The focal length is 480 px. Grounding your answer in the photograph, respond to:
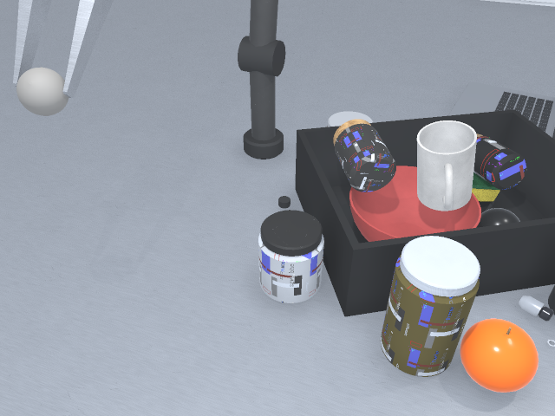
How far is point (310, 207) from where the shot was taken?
0.758 m

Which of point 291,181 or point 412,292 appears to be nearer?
point 412,292

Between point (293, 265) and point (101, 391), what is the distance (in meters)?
0.267

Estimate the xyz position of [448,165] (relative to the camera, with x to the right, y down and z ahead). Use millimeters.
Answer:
(229, -57, 640)

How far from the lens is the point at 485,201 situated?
2.734ft

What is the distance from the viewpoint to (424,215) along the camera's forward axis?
2.563ft

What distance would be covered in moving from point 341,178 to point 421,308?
401 mm

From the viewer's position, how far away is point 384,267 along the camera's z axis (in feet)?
1.938

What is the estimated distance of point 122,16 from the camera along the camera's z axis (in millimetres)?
1718

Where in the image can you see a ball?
(42,91)

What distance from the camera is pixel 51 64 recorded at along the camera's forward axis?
1351mm

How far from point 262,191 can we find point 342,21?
105.7 cm

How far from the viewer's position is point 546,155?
0.778 meters

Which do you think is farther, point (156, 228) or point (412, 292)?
point (156, 228)

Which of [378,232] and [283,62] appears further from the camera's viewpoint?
[283,62]

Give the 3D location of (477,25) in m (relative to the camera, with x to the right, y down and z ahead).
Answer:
(0.684, -0.625, 1.639)

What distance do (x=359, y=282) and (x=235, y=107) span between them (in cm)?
66.3

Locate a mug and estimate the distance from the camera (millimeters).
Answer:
(446,165), 643 millimeters

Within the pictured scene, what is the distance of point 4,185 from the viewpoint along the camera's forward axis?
2.880 feet

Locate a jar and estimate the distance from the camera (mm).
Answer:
(290, 256), 598 mm
